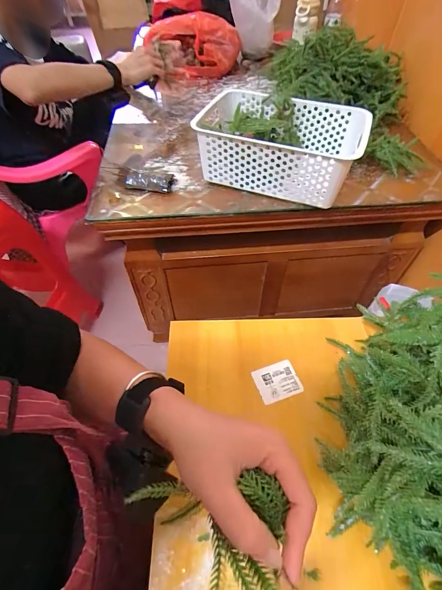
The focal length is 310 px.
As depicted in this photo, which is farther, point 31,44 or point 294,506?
point 31,44

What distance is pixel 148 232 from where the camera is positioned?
2.072 feet

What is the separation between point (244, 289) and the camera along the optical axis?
0.863m

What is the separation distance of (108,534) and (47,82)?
0.800 m

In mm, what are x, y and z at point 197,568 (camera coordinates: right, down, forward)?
(-24, 271, 303)

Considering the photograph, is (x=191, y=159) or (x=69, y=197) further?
(x=69, y=197)

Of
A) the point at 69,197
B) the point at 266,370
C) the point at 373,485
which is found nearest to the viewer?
the point at 373,485

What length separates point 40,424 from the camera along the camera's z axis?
0.722 feet

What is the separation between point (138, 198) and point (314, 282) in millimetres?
522

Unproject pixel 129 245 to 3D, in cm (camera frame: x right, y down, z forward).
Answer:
(-21.1, -11.5, 70.4)

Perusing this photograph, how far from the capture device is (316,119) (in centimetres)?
65.3

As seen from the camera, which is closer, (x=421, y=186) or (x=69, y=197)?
(x=421, y=186)

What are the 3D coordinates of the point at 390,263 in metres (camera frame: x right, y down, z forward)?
(0.467, -0.087, 0.840)

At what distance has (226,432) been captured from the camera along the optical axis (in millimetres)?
208

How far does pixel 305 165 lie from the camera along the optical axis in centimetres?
53.7

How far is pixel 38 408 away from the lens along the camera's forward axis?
0.226 metres

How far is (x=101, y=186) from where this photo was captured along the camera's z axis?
0.659 metres

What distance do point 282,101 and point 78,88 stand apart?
1.423ft

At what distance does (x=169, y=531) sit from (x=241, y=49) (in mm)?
1549

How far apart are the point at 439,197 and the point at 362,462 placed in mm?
583

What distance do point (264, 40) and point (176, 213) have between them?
931 millimetres

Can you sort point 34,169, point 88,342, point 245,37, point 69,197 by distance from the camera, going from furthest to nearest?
point 245,37 → point 69,197 → point 34,169 → point 88,342

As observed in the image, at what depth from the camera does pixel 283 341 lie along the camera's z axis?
45.3cm
